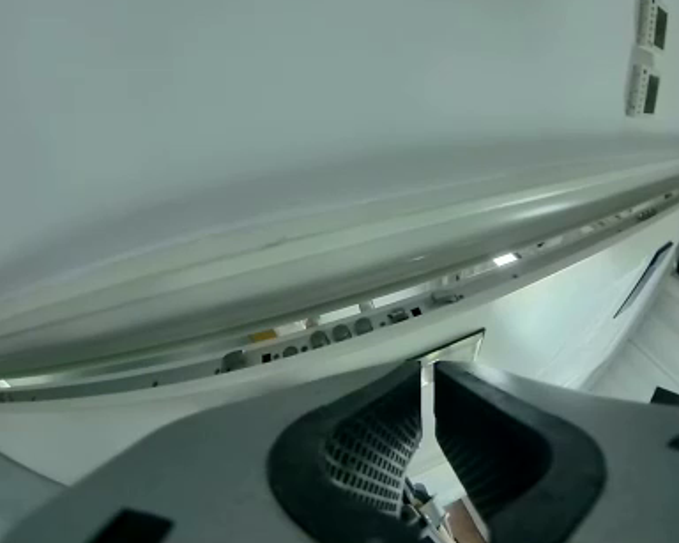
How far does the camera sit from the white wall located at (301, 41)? 15.1 cm
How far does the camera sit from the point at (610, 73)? 16.0 cm
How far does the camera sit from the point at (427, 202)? 22.6 cm
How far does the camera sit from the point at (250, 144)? 19.1 cm
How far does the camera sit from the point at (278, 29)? 14.4 cm
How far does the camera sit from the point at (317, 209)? 22.4 cm
